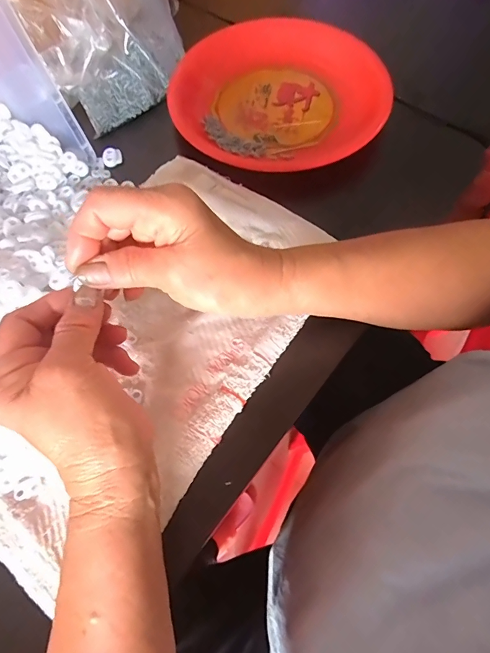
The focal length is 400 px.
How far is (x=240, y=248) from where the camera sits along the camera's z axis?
239 mm

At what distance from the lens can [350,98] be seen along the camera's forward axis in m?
0.435

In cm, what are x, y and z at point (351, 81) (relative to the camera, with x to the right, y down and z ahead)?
(11.7, -26.8, 43.8)

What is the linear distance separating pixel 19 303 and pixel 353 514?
0.290 m

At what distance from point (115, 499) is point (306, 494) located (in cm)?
23.8

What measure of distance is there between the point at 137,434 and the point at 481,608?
18.3cm

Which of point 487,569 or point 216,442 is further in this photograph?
point 216,442

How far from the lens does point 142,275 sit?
235 mm

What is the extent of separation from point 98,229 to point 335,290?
0.509ft

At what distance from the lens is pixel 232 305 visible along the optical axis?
244 mm

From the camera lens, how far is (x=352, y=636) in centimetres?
20.9

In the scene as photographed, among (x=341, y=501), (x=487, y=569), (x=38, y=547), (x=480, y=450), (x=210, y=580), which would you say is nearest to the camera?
(x=487, y=569)

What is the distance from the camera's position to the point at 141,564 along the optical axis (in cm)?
21.6

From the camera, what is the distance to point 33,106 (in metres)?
0.388

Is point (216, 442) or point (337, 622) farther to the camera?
point (216, 442)

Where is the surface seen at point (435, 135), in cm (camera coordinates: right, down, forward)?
(20.9, -21.0, 44.1)

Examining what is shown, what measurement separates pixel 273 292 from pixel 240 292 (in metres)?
0.023

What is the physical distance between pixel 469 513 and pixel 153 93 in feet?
1.579

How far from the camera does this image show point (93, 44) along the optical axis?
0.389 metres

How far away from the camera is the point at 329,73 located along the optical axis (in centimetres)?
45.3

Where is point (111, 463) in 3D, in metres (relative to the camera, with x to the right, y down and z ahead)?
(-0.070, 0.072, 0.210)

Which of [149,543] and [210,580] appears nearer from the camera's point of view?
[149,543]

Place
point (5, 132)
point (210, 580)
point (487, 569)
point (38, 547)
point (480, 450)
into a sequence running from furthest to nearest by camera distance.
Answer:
point (210, 580) > point (5, 132) > point (38, 547) > point (480, 450) > point (487, 569)
